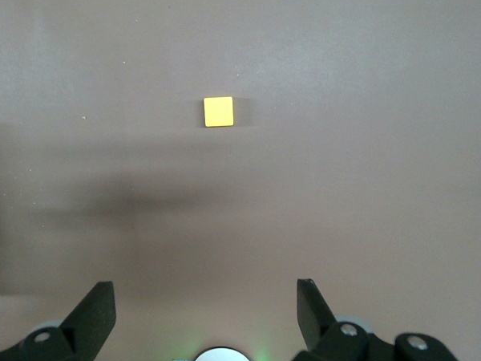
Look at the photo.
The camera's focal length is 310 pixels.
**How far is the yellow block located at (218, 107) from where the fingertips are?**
Approximately 43.0 cm

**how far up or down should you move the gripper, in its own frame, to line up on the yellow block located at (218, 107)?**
Up by 13.0 cm

